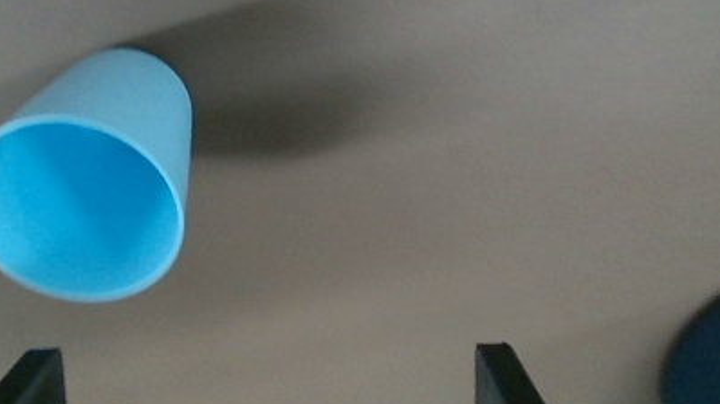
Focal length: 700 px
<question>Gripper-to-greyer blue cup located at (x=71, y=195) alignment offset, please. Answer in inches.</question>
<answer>left by 3.6 and up by 0.2</answer>
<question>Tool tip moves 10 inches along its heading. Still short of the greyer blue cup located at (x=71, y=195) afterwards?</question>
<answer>No</answer>
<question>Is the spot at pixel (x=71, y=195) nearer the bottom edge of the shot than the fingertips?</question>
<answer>No</answer>
